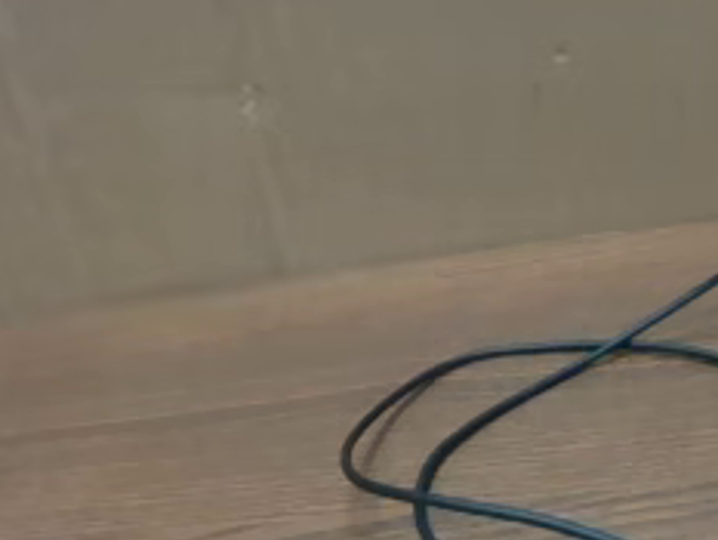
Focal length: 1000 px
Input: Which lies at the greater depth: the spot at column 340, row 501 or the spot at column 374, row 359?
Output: The spot at column 374, row 359, it's more distant.
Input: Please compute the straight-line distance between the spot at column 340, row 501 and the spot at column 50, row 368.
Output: Roughly 0.258 m.
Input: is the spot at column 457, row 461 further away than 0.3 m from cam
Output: Yes
